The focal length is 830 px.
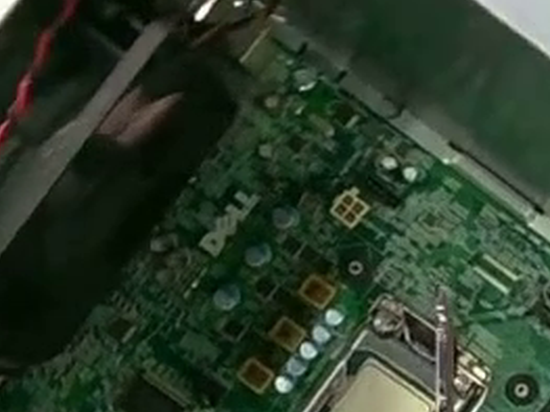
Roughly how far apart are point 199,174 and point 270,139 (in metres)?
0.028

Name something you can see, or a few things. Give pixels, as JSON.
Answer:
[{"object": "ram", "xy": [444, 402]}]

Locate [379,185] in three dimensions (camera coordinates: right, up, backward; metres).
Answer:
(0.037, 0.007, -0.292)

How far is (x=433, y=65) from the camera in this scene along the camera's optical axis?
225 mm

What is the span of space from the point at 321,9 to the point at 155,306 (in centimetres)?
12.2

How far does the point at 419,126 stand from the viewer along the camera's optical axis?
0.304 meters

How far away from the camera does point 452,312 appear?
0.294m

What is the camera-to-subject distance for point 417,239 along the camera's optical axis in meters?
0.297

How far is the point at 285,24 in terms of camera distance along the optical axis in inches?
12.21

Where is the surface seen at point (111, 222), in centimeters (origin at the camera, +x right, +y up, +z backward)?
(-4.1, -0.5, -22.0)

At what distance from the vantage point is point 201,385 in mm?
299

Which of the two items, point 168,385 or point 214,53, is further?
point 168,385

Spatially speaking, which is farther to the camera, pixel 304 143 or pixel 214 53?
pixel 304 143

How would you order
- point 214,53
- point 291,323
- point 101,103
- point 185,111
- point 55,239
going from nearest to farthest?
point 101,103, point 55,239, point 185,111, point 214,53, point 291,323

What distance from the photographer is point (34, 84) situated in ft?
0.535

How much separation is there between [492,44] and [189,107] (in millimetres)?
88

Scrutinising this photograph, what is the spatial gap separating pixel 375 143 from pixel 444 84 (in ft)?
0.225

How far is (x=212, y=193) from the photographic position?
0.306m
